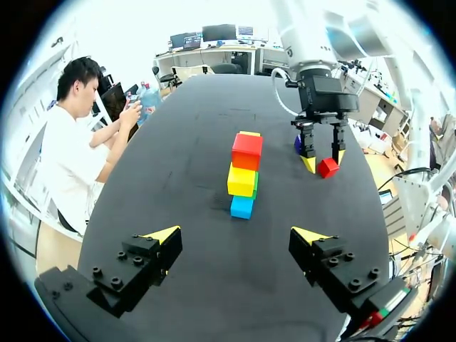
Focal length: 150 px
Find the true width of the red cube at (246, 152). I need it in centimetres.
approx. 3.0 centimetres
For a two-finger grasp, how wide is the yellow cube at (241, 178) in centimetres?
approx. 3.0 centimetres
